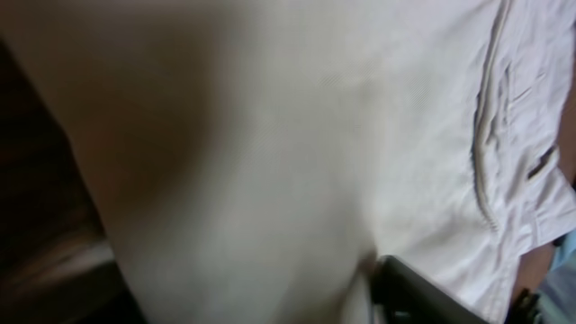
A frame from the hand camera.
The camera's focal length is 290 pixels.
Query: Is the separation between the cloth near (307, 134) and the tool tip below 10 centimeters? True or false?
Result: true
